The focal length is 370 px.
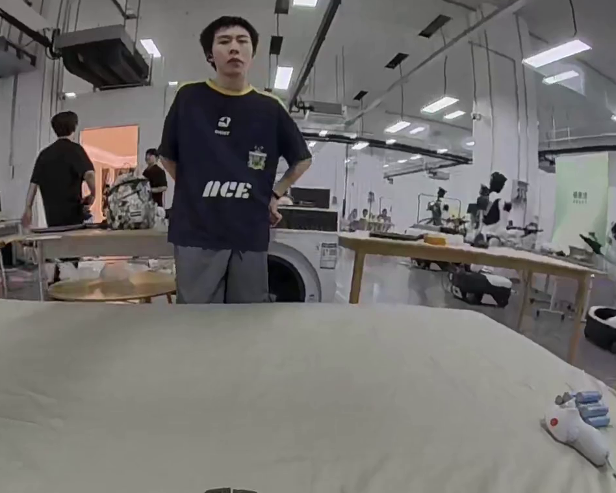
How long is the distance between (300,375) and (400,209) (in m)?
7.25

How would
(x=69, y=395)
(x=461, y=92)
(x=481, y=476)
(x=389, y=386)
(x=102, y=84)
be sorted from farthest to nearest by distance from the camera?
1. (x=461, y=92)
2. (x=102, y=84)
3. (x=389, y=386)
4. (x=69, y=395)
5. (x=481, y=476)

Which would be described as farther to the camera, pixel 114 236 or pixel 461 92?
pixel 461 92

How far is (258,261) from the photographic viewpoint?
133.1 centimetres

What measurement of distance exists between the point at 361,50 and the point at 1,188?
7.36 metres

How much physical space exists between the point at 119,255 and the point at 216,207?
0.62 m

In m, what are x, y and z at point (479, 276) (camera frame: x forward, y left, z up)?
(4.095, -2.017, -0.263)

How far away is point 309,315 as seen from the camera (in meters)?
0.91

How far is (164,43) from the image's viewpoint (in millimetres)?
6287

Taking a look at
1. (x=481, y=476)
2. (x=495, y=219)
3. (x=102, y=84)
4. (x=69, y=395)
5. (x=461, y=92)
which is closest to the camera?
(x=481, y=476)

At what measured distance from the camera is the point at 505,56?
5784mm

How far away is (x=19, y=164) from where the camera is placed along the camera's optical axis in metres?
4.77

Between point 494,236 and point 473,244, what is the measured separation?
2.36 metres

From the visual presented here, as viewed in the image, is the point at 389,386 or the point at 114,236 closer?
the point at 389,386

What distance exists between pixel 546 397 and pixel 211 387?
23.12 inches

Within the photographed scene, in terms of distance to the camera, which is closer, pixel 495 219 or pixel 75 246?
pixel 75 246

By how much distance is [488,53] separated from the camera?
5.86m

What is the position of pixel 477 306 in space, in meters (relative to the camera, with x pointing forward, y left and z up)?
(4.077, -2.002, -0.597)

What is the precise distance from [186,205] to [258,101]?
488 millimetres

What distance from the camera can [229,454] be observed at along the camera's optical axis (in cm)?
34.6

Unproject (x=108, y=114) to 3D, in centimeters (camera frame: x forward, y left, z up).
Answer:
(567.8, 330.4, 250.0)

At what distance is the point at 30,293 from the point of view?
3149mm

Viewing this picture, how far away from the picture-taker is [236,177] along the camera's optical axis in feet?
4.26
